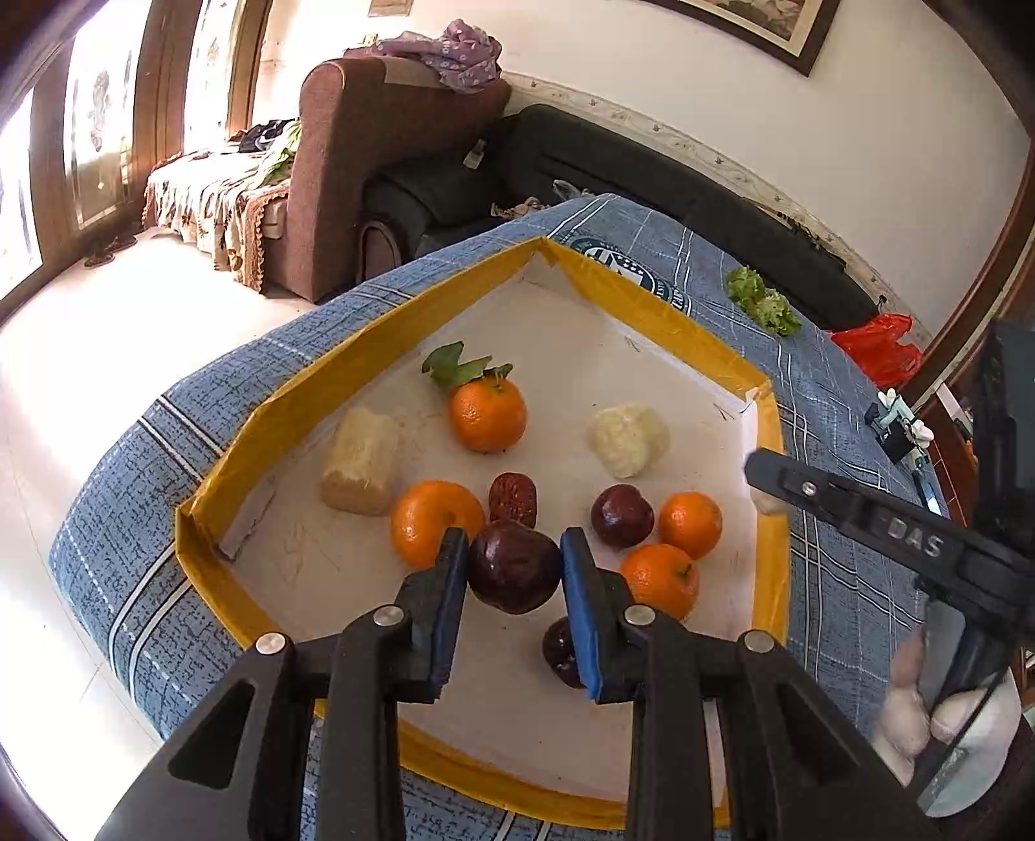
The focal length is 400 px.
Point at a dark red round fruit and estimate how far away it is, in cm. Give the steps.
Pixel: (620, 515)
Edge pixels: (598, 535), (644, 499)
Apparent span = sqrt((644 - 598)^2 + (535 - 499)^2) = 58 px
True span: about 2.6 cm
Distance from the camera = focal length * true span / apparent span = 400 * 2.6 / 58 = 17.9 cm
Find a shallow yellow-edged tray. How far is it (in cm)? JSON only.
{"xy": [508, 737], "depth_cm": 11.3}
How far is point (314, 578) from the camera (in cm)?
12.8
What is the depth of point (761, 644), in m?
0.06
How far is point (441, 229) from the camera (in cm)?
110.7
